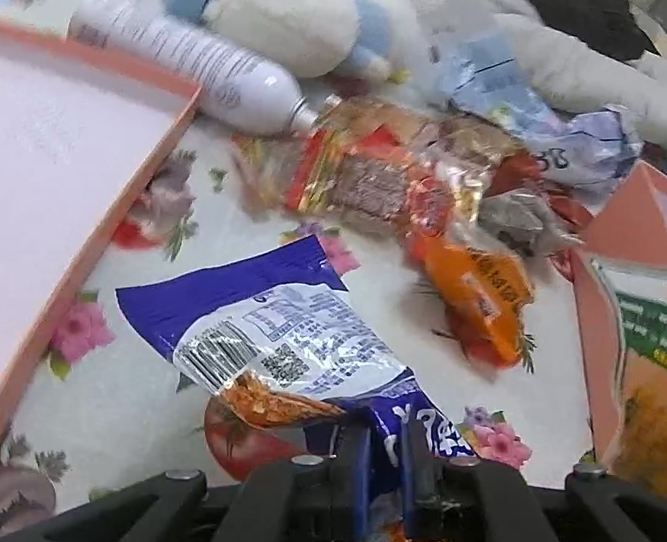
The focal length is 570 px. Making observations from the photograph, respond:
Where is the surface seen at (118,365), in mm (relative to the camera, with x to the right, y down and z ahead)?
(-114, 48, 283)

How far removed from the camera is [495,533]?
7.3cm

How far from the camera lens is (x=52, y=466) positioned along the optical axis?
232 mm

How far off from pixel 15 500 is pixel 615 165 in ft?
2.083

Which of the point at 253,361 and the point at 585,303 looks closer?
the point at 253,361

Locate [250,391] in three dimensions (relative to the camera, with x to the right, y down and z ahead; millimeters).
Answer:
(-24, 35, 163)

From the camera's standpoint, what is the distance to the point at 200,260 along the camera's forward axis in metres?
0.356

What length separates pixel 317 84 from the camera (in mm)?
552

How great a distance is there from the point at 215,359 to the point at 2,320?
0.176 meters

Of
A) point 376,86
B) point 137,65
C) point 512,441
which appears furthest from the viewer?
point 376,86

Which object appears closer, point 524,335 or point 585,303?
point 524,335

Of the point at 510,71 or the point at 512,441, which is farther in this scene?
the point at 510,71

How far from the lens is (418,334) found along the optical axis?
38.2cm

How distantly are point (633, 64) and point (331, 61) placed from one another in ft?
2.669

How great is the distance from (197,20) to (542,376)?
0.409 m

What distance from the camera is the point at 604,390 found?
0.381 m

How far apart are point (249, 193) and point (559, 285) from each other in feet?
0.932

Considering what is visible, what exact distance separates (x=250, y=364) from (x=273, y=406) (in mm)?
16

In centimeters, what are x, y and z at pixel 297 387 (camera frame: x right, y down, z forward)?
(-1.1, 3.4, 16.4)

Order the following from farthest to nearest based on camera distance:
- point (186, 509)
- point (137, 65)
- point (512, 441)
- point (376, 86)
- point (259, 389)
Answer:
point (376, 86), point (137, 65), point (512, 441), point (259, 389), point (186, 509)

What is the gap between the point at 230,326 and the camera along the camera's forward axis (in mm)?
178

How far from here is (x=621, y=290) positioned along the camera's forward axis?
219 mm

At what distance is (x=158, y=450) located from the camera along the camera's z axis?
260mm
